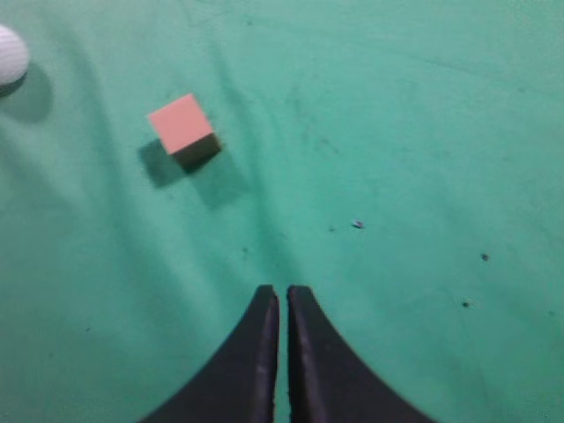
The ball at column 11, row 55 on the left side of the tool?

Yes.

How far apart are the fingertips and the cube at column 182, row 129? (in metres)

The gap is 0.17 metres.

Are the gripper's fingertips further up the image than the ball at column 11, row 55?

No.

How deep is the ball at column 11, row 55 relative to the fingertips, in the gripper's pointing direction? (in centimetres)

About 20 centimetres, forward only.

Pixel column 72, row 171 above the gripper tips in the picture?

Yes.

